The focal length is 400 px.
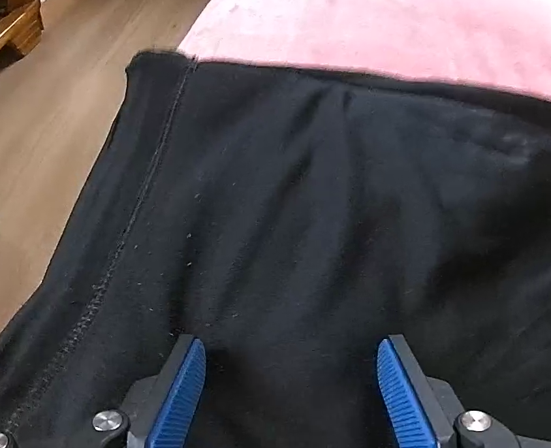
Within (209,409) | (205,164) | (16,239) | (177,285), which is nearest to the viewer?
(209,409)

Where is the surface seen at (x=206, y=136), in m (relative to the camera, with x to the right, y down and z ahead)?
(-0.032, -0.040, 0.180)

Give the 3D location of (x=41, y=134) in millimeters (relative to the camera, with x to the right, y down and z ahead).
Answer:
(-541, -209, 799)

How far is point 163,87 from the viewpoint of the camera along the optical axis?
0.195 m

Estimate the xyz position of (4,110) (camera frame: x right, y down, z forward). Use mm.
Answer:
(-697, -295, 834)

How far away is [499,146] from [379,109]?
0.224 ft

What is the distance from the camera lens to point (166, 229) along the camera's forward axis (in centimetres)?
15.1

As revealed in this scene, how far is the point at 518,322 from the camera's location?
142 millimetres

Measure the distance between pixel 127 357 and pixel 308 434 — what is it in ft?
0.212

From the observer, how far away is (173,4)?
1.167m

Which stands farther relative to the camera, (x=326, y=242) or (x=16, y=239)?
(x=16, y=239)

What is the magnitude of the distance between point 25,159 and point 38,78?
12.39 inches

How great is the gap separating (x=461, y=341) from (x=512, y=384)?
30 millimetres

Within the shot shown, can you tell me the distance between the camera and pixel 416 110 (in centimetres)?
19.8

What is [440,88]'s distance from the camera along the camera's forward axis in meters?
0.212

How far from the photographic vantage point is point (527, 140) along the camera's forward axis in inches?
7.52

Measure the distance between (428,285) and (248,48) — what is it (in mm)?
196

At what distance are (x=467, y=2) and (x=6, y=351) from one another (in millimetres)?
478

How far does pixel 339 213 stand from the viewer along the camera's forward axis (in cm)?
16.0

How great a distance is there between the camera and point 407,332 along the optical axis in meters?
0.138

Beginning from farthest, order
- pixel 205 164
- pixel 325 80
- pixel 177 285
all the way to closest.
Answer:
pixel 325 80
pixel 205 164
pixel 177 285

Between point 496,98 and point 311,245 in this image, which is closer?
point 311,245
